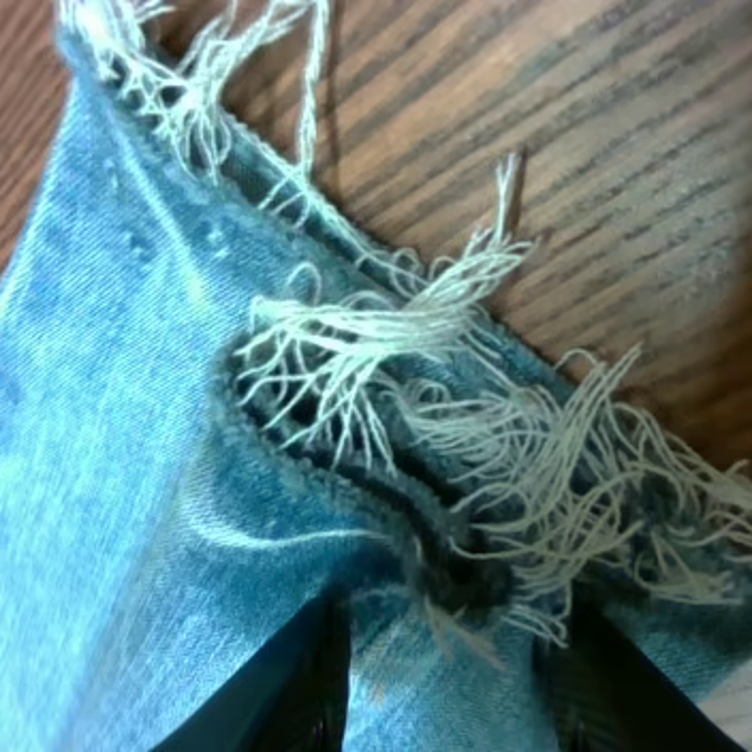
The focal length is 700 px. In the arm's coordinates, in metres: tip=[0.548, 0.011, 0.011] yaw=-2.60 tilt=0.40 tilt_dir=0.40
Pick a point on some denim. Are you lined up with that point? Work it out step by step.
Denim: at (114, 573)
Going straight down, the gripper lands at: (454, 622)
Gap right in the picture ~ -0.080 m
Gap up in the picture ~ -0.022 m (measured parallel to the ground, though from here the point appears above the landing spot)
Picture right, in the arm's axes = (cos(yaw), sin(yaw)) = (cos(-2.60), sin(-2.60)) = (-0.857, -0.516)
Picture up, in the arm's axes = (-sin(yaw), cos(yaw)) = (0.516, -0.857)
Move = gap right * picture right + gap up * picture up = -0.080 * (-0.857, -0.516) + (-0.022) * (0.516, -0.857) = (0.057, 0.060) m
New position = tip + move = (0.548, 0.011) + (0.057, 0.060) = (0.605, 0.071) m
Distance to move = sqrt(0.057**2 + 0.060**2) = 0.083 m
Lined up (within 0.02 m)? 0.083 >= 0.02, so no
